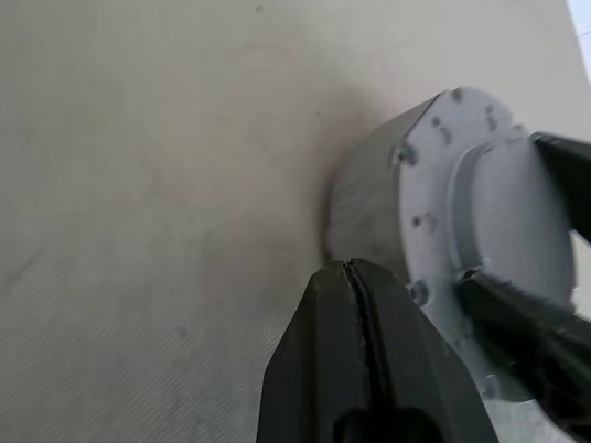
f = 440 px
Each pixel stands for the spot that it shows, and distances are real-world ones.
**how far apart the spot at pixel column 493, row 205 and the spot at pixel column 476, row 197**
0.3in.

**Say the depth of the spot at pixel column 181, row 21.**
4.5in.

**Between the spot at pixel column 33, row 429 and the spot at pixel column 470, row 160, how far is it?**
4.6in.

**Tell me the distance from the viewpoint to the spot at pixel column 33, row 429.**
2.7in.

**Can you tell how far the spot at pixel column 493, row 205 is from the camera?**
4.7in.

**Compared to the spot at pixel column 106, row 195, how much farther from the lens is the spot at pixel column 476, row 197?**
1.1in.

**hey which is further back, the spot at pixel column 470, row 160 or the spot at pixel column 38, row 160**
The spot at pixel column 470, row 160.

